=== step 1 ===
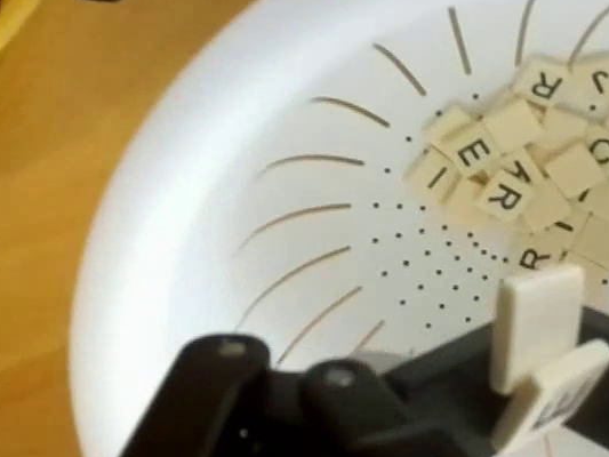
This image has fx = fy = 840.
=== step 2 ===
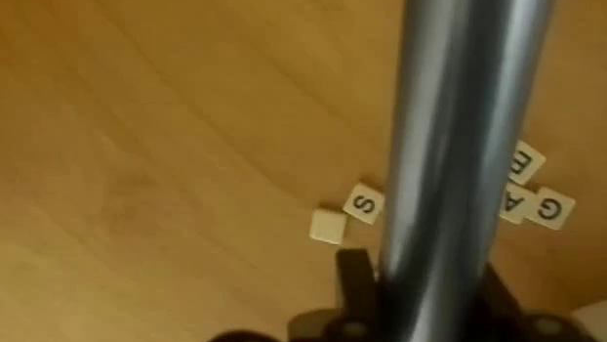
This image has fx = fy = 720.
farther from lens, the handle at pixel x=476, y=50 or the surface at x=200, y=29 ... the surface at x=200, y=29
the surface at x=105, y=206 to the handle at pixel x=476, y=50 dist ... 0.381 meters
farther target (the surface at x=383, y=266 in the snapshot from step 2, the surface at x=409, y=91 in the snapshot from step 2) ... the surface at x=383, y=266 in the snapshot from step 2
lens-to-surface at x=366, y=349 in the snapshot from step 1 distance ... 0.364 meters
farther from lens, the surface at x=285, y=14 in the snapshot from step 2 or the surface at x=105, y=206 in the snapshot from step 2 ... the surface at x=105, y=206 in the snapshot from step 2
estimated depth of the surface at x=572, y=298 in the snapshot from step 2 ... 0.393 meters
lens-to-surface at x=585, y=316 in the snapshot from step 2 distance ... 0.363 meters
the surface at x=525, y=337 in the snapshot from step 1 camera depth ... 0.132 meters
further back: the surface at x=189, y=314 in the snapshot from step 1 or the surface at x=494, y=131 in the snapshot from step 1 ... the surface at x=494, y=131 in the snapshot from step 1
